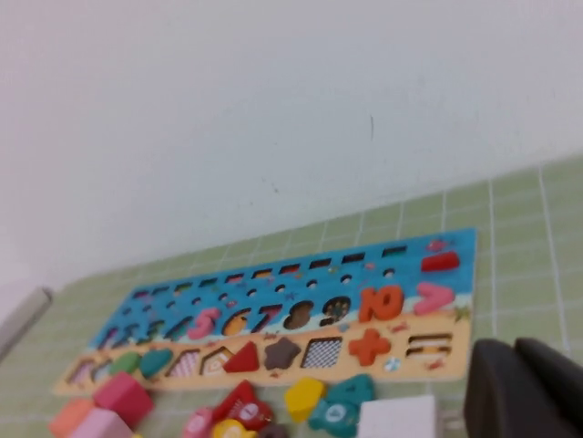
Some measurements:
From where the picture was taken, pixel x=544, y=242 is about 20 inches away.
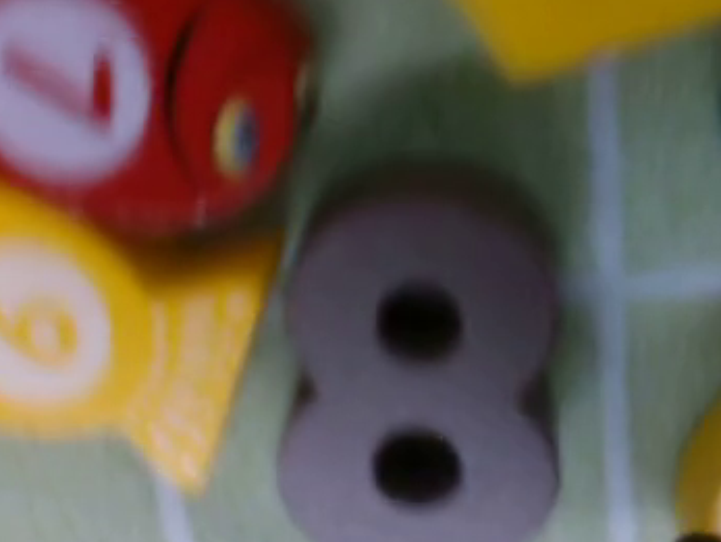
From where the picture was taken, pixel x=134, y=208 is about 4 inches away.
